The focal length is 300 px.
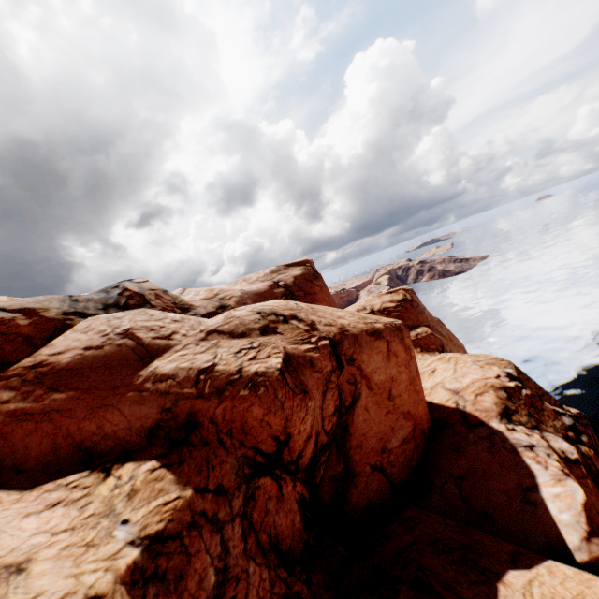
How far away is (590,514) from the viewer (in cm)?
1259

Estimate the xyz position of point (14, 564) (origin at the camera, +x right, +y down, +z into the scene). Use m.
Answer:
(-6.35, 5.91, 6.68)

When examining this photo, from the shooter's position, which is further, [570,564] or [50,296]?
[50,296]

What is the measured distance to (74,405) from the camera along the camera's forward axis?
37.8ft

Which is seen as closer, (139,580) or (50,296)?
(139,580)

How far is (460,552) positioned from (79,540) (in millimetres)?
12465

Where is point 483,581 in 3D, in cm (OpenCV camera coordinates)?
(615, 944, 1002)

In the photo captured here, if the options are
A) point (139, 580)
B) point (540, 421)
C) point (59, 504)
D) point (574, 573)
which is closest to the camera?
point (139, 580)

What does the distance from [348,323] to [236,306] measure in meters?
7.81

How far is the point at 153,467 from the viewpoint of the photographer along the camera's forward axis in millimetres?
10125

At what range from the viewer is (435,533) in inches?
468

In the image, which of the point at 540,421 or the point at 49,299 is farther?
the point at 540,421

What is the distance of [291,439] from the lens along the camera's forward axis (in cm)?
1212

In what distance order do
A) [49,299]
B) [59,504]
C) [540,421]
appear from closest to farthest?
[59,504]
[49,299]
[540,421]

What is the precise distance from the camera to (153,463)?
10.2 meters

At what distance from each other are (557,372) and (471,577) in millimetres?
45510

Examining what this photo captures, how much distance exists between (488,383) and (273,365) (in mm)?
15710

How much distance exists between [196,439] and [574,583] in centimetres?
1417

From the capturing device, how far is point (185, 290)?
23.8 metres

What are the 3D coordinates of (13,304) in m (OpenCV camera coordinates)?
(-14.34, 0.26, 15.02)

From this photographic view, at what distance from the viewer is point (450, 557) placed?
35.7ft

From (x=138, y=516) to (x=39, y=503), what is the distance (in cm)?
316

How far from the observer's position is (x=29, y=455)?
10.4 metres
